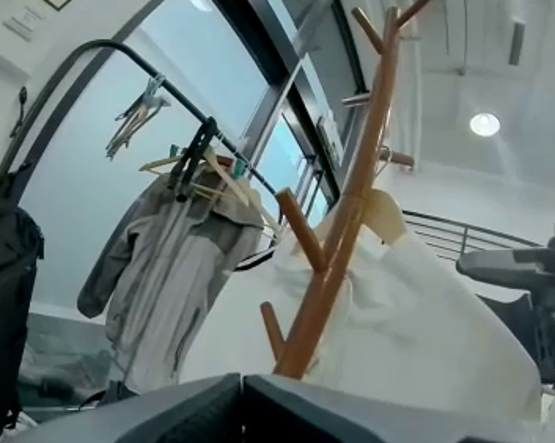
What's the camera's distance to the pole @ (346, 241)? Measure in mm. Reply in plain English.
About 262 mm from the camera.
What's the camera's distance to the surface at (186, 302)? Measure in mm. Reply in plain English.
About 684 mm from the camera.
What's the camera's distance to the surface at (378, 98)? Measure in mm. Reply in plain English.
About 334 mm from the camera.
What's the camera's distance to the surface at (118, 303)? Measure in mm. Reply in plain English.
About 659 mm from the camera.
